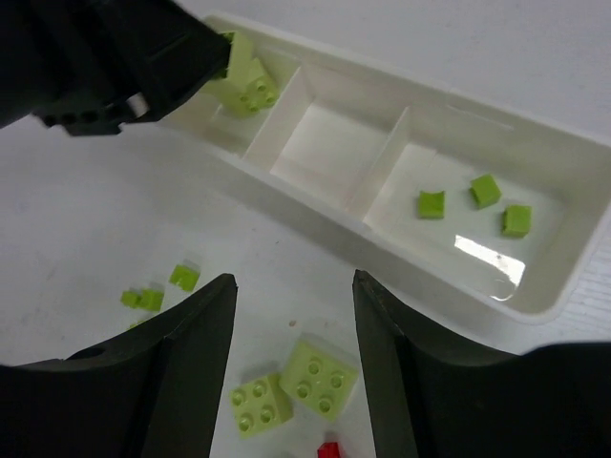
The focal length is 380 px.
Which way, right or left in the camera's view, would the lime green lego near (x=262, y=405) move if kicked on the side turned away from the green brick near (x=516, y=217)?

right

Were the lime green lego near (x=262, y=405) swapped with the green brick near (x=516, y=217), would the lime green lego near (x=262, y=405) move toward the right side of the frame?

yes

